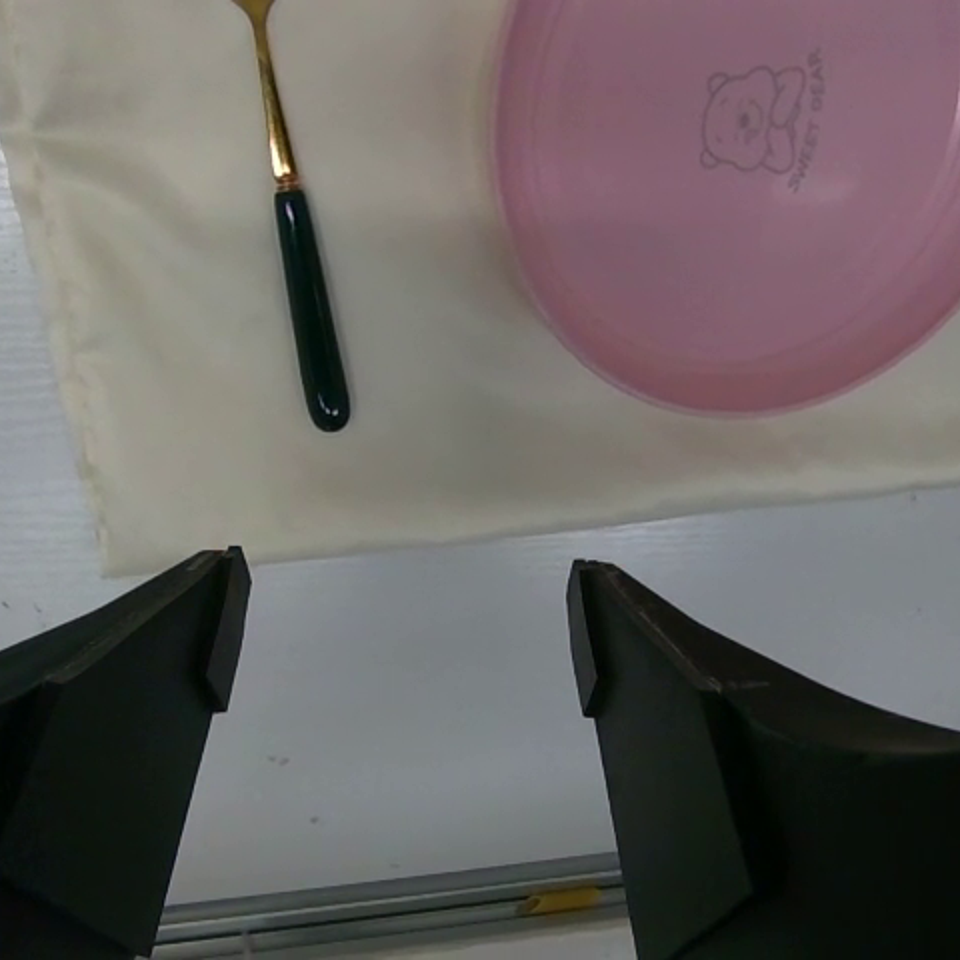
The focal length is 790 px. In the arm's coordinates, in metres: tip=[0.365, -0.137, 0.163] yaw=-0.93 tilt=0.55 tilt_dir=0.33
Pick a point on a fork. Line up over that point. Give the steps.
Fork: pixel (311, 331)
Where the gripper would land: (347, 394)
Error right in the picture ≈ -0.012 m
Error up in the picture ≈ 0.023 m
Picture right, in the arm's axes = (cos(yaw), sin(yaw)) = (cos(-0.93), sin(-0.93)) = (0.598, -0.802)
Picture up, in the arm's axes = (-sin(yaw), cos(yaw)) = (0.802, 0.598)
Move = error right × picture right + error up × picture up = -0.012 × (0.598, -0.802) + 0.023 × (0.802, 0.598) = (0.011, 0.023) m
Target = tip + move = (0.365, -0.137) + (0.011, 0.023) = (0.376, -0.114) m
Length of the move = √(0.011² + 0.023²) = 0.025 m
Lined up to begin with (within 0.02 m)? 0.025 ≥ 0.02, so no
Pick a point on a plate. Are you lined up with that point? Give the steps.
Plate: pixel (775, 181)
Where the gripper would land: (347, 394)
Error right in the picture ≈ 0.154 m
Error up in the picture ≈ 0.072 m
Picture right, in the arm's axes = (cos(yaw), sin(yaw)) = (cos(-0.93), sin(-0.93)) = (0.598, -0.802)
Picture up, in the arm's axes = (-sin(yaw), cos(yaw)) = (0.802, 0.598)
Move = error right × picture right + error up × picture up = 0.154 × (0.598, -0.802) + 0.072 × (0.802, 0.598) = (0.150, -0.080) m
Target = tip + move = (0.365, -0.137) + (0.150, -0.080) = (0.515, -0.217) m
Length of the move = √(0.150² + (-0.080)²) = 0.170 m
Lined up (within 0.02 m)? 0.170 ≥ 0.02, so no
